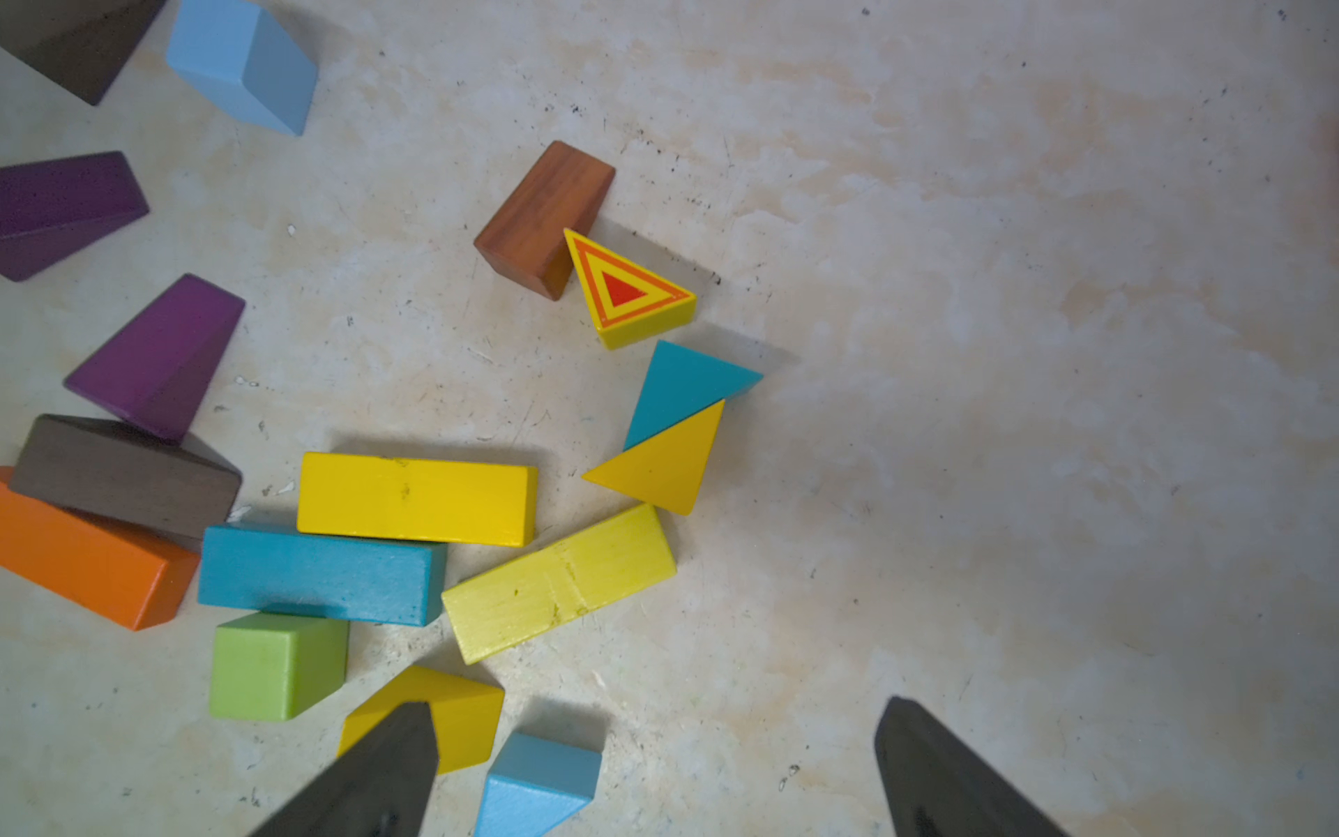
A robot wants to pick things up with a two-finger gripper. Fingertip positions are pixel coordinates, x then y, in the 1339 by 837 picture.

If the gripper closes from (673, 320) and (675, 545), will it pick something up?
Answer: No

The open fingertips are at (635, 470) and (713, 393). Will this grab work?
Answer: No

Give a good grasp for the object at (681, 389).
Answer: [[612, 393], [735, 467]]

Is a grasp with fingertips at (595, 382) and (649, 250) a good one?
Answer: Yes

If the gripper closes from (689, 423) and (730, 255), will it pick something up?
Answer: No

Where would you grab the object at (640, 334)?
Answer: [[593, 372], [646, 257]]

